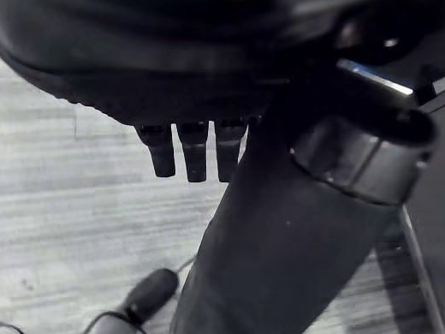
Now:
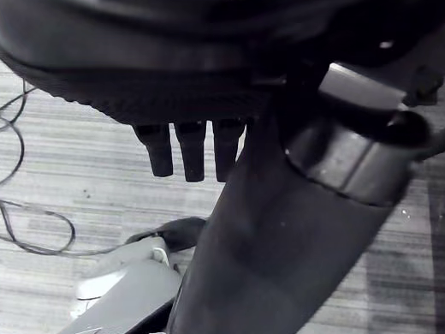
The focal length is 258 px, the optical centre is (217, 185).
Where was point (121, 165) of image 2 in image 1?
[66, 241]
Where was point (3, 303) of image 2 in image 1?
out of view
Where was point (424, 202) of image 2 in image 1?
hidden
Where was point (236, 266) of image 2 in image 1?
on the gripper
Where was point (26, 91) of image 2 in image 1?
out of view
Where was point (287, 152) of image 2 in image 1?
on the gripper
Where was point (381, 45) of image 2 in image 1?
on the gripper
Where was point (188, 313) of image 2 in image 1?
on the gripper
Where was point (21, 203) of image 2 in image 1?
out of view
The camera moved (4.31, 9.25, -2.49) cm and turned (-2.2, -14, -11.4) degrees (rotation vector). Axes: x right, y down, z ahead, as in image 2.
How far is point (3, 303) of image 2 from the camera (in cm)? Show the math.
In image 1: out of view, so can't triangulate
Estimated depth ~ 59.8 cm
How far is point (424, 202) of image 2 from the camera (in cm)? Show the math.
In image 1: hidden, so can't triangulate
Estimated depth ~ 62.8 cm
